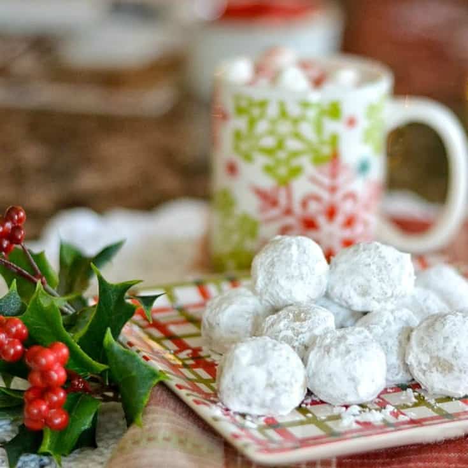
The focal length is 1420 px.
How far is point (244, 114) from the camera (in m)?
0.695
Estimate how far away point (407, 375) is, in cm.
54.0
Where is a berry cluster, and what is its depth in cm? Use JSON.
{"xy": [46, 388], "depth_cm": 50.2}
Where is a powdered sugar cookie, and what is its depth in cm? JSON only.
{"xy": [261, 377], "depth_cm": 50.9}
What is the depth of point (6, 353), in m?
0.506
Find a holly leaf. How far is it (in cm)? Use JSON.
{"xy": [130, 378], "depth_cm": 51.3}
